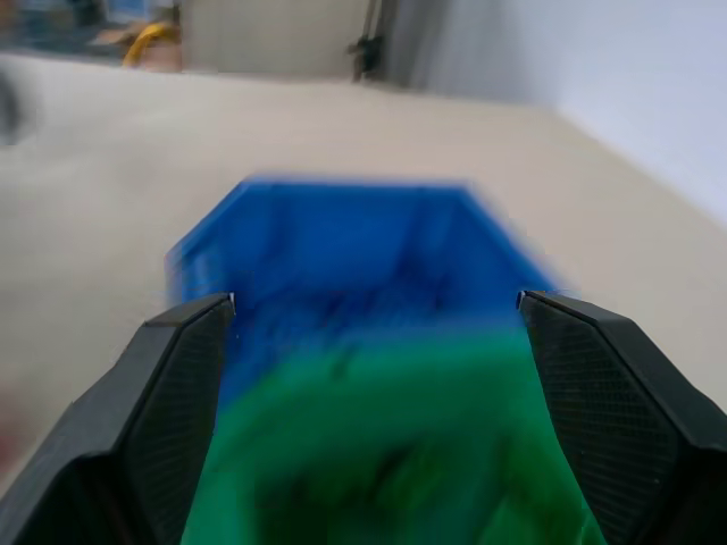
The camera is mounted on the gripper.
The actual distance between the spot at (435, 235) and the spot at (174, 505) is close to 0.263 m.
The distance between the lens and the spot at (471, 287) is 0.279 m.
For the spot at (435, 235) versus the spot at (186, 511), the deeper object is the spot at (435, 235).
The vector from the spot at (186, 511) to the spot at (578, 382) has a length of 0.069 m.
